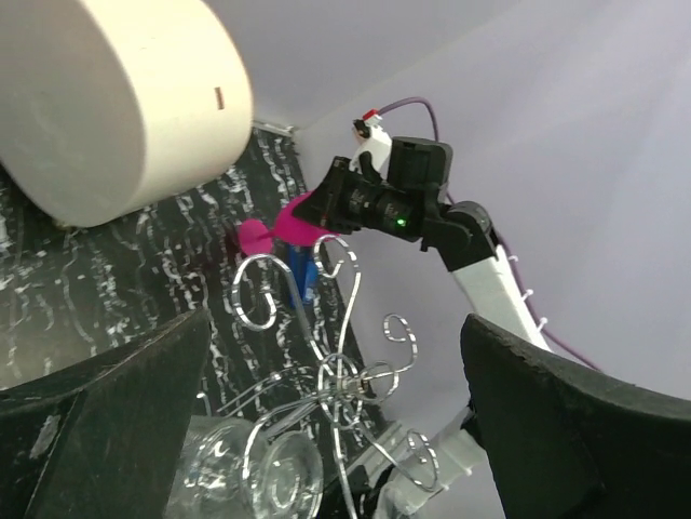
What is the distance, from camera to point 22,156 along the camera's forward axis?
44.1cm

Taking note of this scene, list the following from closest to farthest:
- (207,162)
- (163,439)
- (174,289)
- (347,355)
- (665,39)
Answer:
(163,439)
(207,162)
(174,289)
(665,39)
(347,355)

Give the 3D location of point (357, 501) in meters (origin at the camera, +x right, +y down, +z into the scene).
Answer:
(0.034, 0.405, 0.713)

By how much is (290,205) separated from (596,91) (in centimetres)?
56.5

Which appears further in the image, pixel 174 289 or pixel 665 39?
pixel 665 39

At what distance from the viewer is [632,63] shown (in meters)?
0.696

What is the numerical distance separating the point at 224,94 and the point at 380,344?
68.9cm

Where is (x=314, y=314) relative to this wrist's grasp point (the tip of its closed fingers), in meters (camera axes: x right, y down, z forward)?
(-0.045, 0.086, 0.717)

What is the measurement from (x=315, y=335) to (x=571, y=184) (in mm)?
550

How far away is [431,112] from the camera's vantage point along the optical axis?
882mm

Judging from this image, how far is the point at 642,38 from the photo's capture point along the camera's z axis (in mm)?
689

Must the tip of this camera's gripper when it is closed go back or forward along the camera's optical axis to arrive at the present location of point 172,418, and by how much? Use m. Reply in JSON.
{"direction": "back", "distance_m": 0.033}

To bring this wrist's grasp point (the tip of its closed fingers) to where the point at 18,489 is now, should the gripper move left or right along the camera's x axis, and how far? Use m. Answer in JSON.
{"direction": "left", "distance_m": 0.047}

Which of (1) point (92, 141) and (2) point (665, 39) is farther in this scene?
(2) point (665, 39)

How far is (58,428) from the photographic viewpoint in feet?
0.229

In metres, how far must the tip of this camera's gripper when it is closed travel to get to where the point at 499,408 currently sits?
0.062

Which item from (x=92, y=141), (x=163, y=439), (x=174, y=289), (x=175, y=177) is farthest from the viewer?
(x=174, y=289)

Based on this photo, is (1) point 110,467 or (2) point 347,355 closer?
(1) point 110,467

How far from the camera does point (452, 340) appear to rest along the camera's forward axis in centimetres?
90.2

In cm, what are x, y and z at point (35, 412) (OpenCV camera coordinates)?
(-4.6, 2.3, 6.4)

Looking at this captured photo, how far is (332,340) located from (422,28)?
644 mm

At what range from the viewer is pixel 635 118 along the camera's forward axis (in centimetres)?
69.3

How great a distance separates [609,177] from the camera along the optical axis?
71.6 cm

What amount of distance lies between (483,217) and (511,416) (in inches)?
16.13

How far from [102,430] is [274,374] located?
65.5 centimetres

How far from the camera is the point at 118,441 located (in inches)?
3.49

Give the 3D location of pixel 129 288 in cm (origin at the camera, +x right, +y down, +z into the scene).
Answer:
(-27.4, 3.4, 55.2)
